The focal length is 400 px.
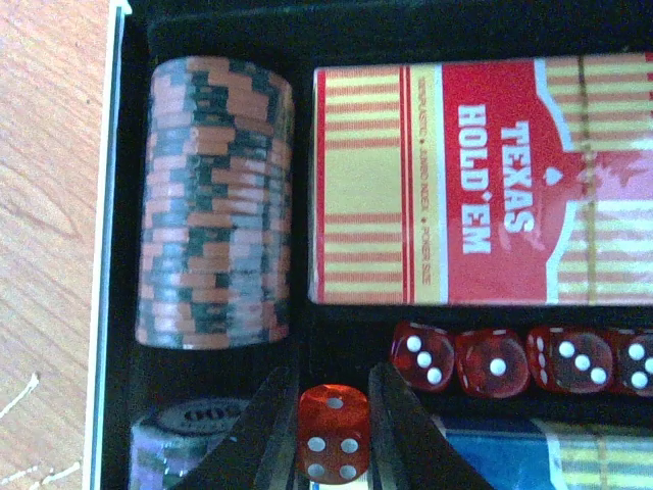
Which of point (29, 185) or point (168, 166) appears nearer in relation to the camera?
point (168, 166)

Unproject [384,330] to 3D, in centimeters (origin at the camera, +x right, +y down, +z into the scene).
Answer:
(1.6, 2.4, 11.3)

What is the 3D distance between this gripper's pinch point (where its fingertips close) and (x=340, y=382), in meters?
0.02

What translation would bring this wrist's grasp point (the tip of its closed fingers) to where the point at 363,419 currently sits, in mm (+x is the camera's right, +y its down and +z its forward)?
(7, 4, -9)

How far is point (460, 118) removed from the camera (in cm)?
10.5

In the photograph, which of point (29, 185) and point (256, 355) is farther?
point (29, 185)

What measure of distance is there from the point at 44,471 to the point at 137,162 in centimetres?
11.2

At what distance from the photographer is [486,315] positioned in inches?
4.29

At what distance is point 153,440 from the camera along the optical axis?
0.09 m

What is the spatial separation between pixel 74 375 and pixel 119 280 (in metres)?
0.06

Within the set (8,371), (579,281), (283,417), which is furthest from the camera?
(8,371)

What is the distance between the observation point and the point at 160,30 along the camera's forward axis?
0.351ft

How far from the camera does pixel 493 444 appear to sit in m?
0.10

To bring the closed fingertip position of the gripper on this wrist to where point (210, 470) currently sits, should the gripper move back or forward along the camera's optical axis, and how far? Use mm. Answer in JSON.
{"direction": "back", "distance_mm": 44}

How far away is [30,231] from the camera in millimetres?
145

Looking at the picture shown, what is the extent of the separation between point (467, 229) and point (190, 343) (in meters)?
0.07

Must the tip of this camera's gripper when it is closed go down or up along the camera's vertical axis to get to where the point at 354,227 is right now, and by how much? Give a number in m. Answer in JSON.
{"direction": "up", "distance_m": 0.038}

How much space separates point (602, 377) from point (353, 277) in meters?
0.07

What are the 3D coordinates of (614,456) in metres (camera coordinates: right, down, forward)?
(0.069, 0.051, 0.094)

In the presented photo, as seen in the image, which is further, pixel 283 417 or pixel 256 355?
pixel 256 355

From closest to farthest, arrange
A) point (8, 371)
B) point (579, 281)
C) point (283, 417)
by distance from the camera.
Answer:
point (283, 417)
point (579, 281)
point (8, 371)

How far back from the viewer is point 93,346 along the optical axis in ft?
0.34

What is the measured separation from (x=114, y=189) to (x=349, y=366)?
81 mm

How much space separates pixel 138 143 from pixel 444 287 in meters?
0.09

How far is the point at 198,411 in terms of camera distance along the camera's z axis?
104 millimetres

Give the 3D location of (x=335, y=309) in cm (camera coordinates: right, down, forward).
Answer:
(0.2, 1.8, 11.1)

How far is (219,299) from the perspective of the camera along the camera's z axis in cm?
9.1
